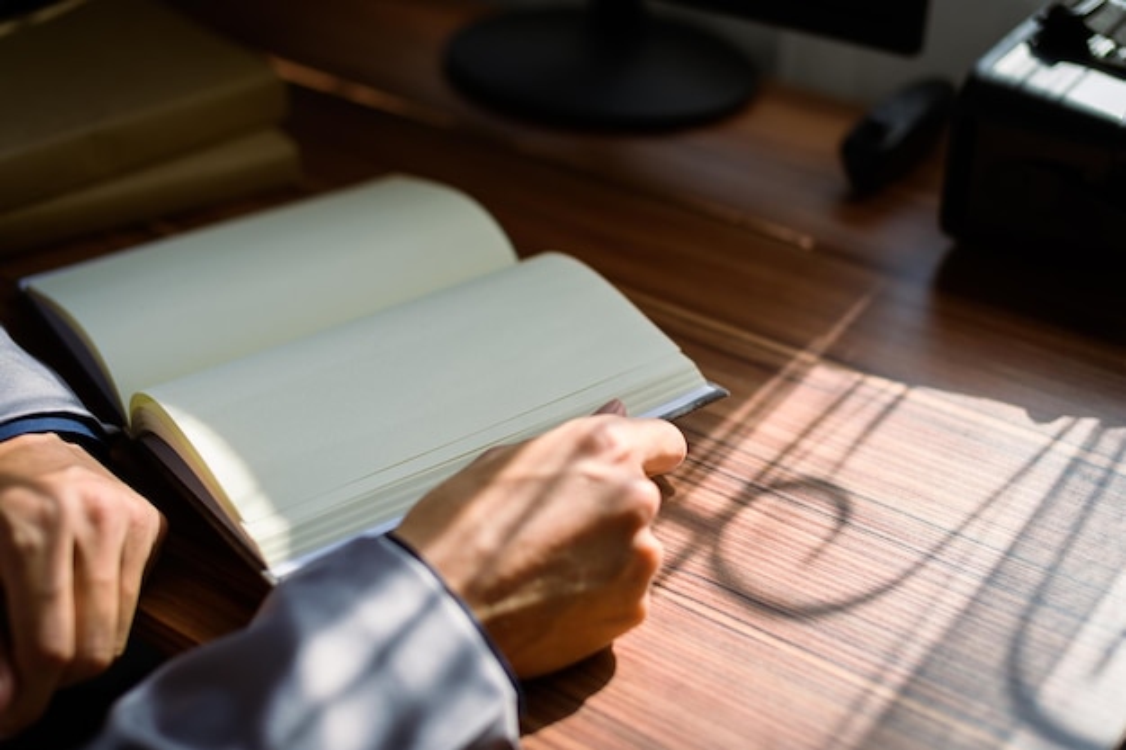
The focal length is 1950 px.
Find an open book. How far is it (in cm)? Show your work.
Pixel: (351, 355)
Opposite edges: (87, 360), (718, 387)
Span in pixels = √((718 − 87)² + (387 − 360)²) = 632 px
Actual span ≈ 25.0 cm
Distance from the camera = focal length × actual span ÷ span in pixels = 1950 × 25.0 ÷ 632 = 77.1 cm
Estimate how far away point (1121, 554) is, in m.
0.723
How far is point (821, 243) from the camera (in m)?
0.937
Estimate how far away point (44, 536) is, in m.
0.666
